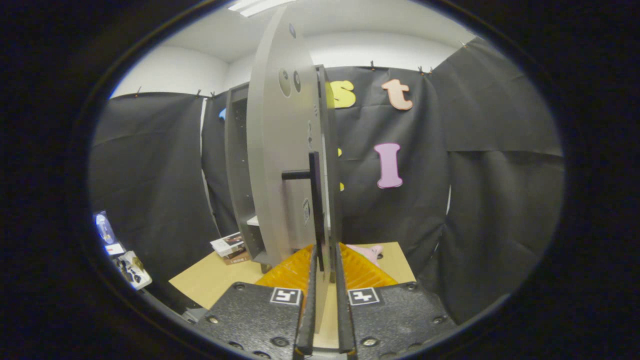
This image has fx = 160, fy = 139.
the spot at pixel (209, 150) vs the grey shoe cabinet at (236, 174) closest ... The grey shoe cabinet at (236, 174)
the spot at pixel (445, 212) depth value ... 77.8 cm
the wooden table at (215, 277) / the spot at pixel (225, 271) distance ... 7.6 cm
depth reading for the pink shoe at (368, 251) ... 58.3 cm
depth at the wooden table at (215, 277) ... 51.0 cm
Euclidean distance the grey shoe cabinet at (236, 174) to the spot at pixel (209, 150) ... 72.3 cm
